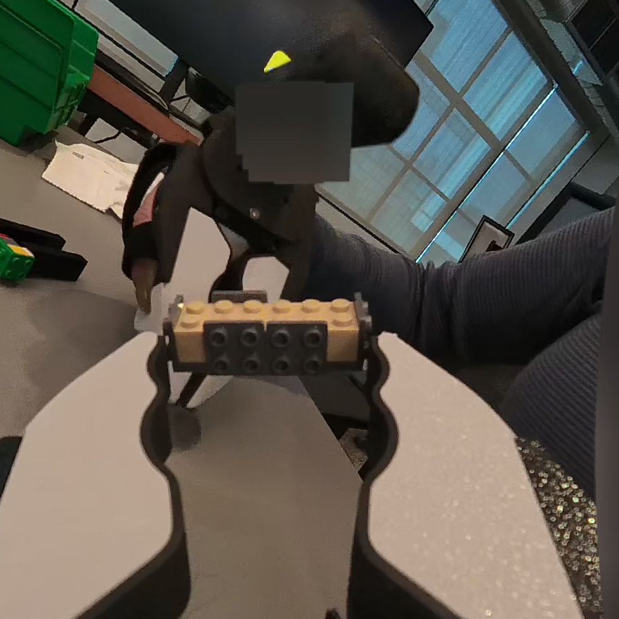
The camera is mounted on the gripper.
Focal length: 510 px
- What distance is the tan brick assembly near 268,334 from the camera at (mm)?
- 130 mm
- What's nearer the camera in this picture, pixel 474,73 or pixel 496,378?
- pixel 496,378
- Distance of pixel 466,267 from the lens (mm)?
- 473 mm
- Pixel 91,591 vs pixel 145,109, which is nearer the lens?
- pixel 91,591
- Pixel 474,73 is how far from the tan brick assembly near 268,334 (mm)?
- 5363 mm
